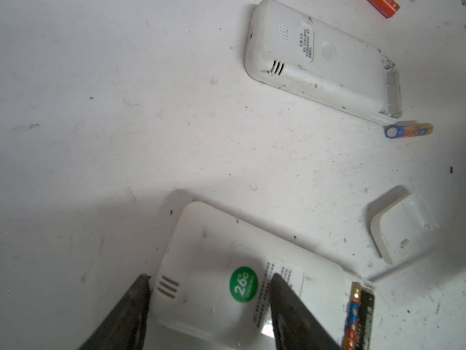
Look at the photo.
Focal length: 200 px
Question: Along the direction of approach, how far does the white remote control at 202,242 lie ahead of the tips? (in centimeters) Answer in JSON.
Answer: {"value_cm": 0.8}

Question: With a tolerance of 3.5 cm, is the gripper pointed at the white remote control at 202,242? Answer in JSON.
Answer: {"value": true}

